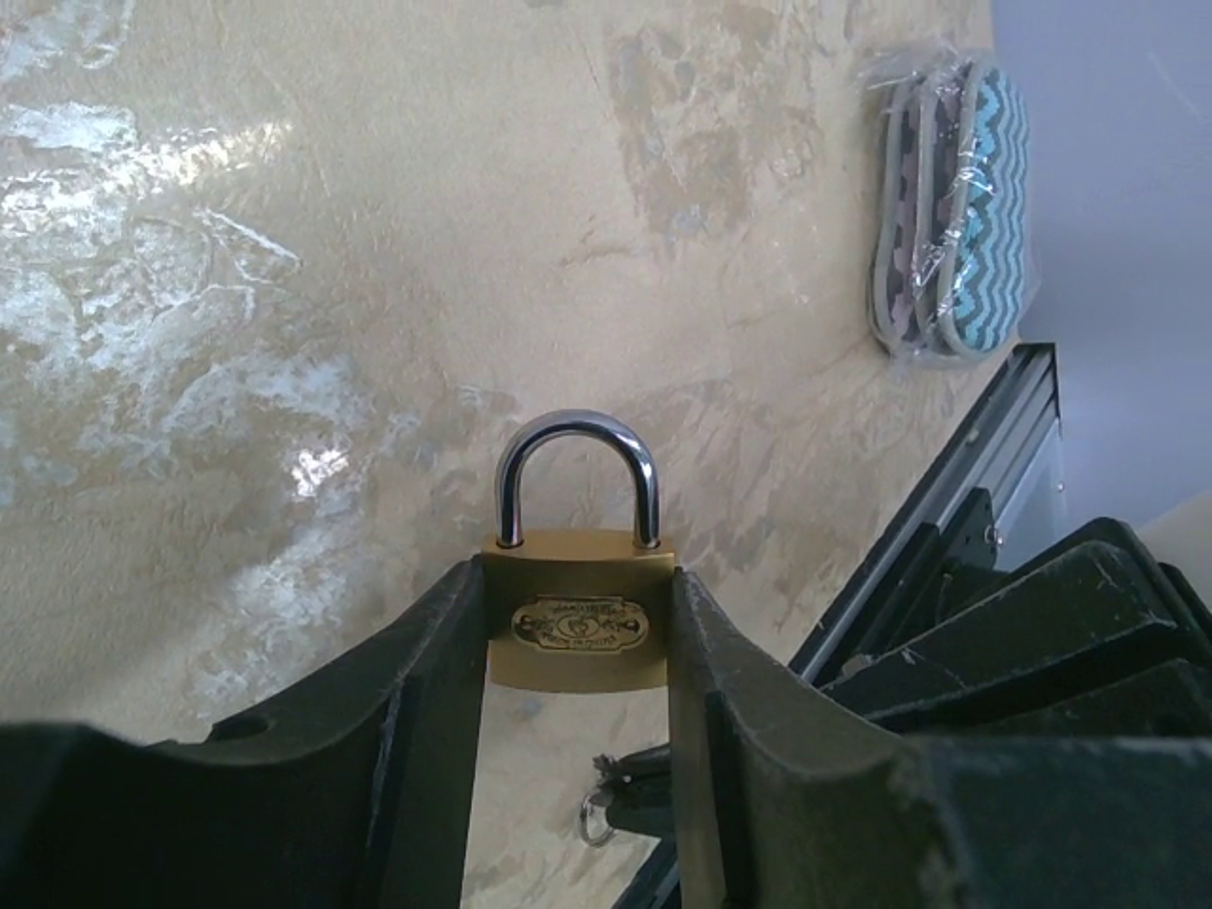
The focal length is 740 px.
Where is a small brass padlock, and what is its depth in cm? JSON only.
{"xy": [578, 597], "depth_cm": 14.1}
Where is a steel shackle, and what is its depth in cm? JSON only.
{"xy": [557, 425], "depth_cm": 13.3}
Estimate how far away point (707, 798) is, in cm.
7.9
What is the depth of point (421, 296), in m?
0.211
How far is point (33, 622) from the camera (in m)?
0.154
